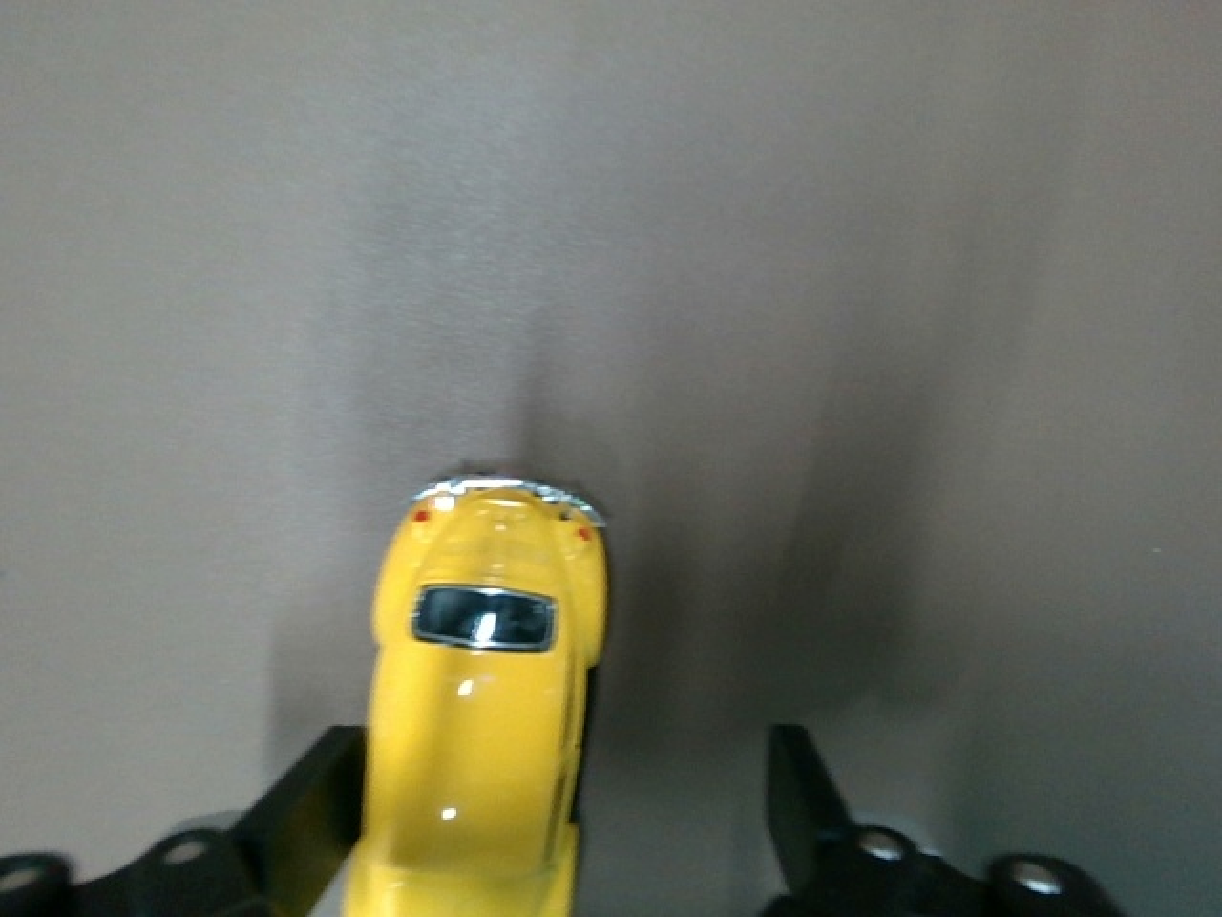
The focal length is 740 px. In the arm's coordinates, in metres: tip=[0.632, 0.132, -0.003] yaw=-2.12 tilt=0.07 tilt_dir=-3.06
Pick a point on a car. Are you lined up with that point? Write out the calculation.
Car: pixel (487, 709)
Spot straight below the gripper: (570, 746)
Gap right in the image ≈ -0.013 m
Gap up in the image ≈ 0.024 m
Image right, in the arm's axes = (cos(yaw), sin(yaw)) = (cos(-2.12), sin(-2.12)) = (-0.522, -0.853)
Image up, in the arm's axes = (-sin(yaw), cos(yaw)) = (0.853, -0.522)
Move = gap right · image right + gap up · image up = -0.013 · (-0.522, -0.853) + 0.024 · (0.853, -0.522) = (0.027, -0.001) m
Target = tip + move = (0.632, 0.132) + (0.027, -0.001) = (0.659, 0.131) m
Distance to move = √(0.027² + (-0.001)²) = 0.027 m
Lined up (within 0.02 m)? 0.027 ≥ 0.02, so no
